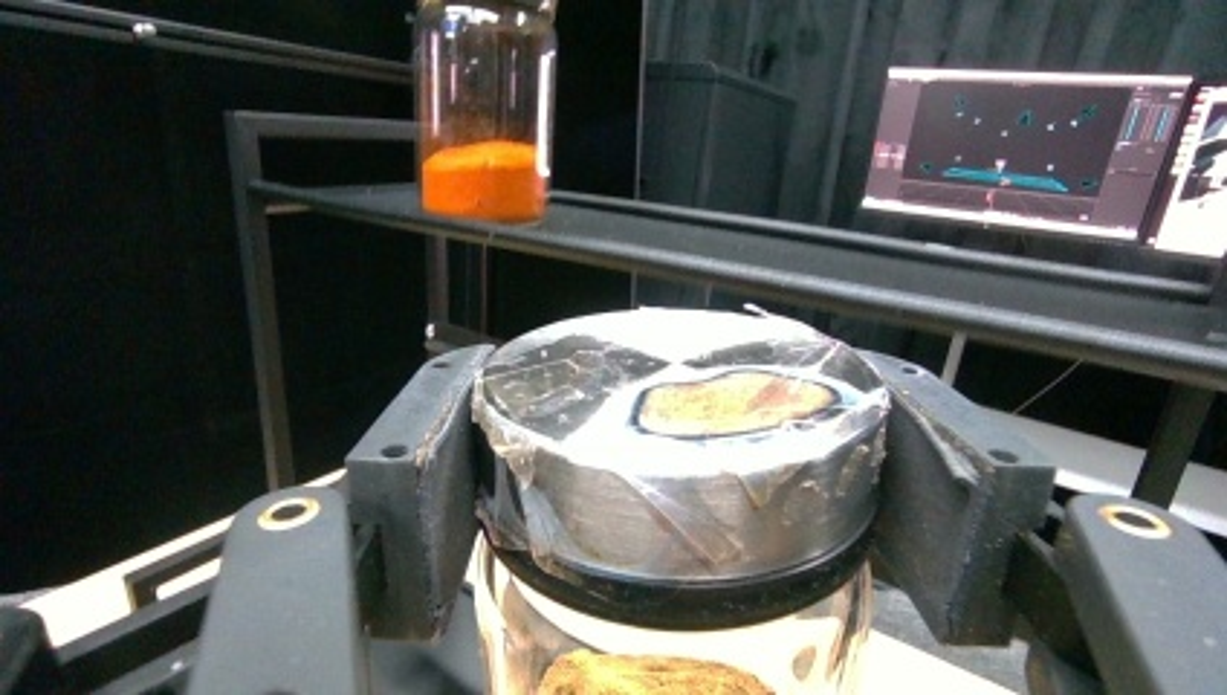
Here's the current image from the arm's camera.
Is the 7.6 in finger gap too small to fit the monitor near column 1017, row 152?
1: No
2: Yes
2
Relative to the jar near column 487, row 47, which way is the monitor in the photo: right or left?
1: left
2: right
2
Taking the monitor as the reference, is the jar farther or closer from the camera's point of view?
1: farther
2: closer
2
